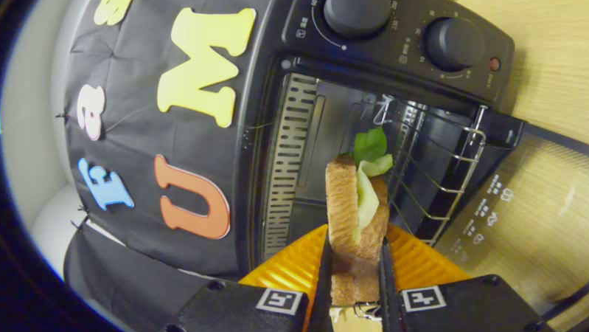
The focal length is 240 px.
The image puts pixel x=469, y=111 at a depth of fourteen centimetres.
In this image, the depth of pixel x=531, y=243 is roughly ten centimetres.
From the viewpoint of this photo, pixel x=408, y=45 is twelve centimetres away.
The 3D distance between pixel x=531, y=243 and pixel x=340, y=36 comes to twenty-one centimetres.
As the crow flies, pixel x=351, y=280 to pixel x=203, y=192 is sixty-eight centimetres.
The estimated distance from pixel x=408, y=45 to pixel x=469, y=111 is eight centimetres.
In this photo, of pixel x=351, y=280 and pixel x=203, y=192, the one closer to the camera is pixel x=351, y=280.
